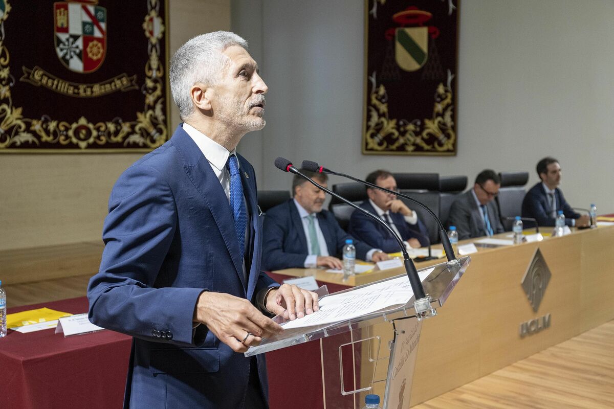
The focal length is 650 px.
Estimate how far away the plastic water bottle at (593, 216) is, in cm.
494.9
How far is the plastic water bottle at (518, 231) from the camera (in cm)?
428.5
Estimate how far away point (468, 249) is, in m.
3.619
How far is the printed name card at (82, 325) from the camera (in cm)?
201.0
